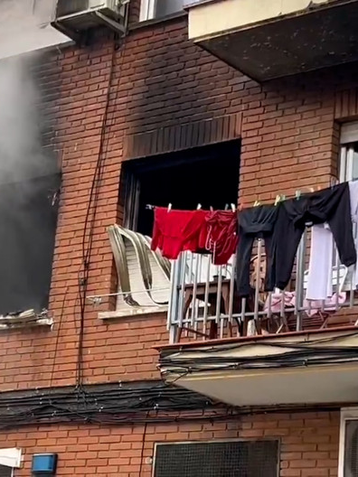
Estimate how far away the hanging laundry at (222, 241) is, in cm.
807.8
